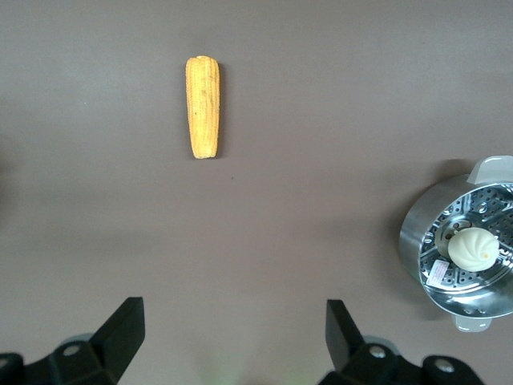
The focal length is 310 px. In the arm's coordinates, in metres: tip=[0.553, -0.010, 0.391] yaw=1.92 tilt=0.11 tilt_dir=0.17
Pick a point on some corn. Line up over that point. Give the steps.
Corn: at (202, 68)
Where the gripper would land: (254, 177)
Gap right in the picture ≈ -0.074 m
Gap up in the picture ≈ 0.176 m
Picture right, in the arm's axes = (cos(yaw), sin(yaw)) = (cos(1.92), sin(1.92)) = (-0.342, 0.940)
Picture up, in the arm's axes = (-sin(yaw), cos(yaw)) = (-0.940, -0.342)
Move = gap right × picture right + gap up × picture up = -0.074 × (-0.342, 0.940) + 0.176 × (-0.940, -0.342) = (-0.140, -0.130) m
Goal = tip + move = (0.553, -0.010) + (-0.140, -0.130) = (0.413, -0.140) m
Distance to move = √((-0.140)² + (-0.130)²) = 0.191 m
Lined up before the move (within 0.02 m)? 0.191 ≥ 0.02, so no
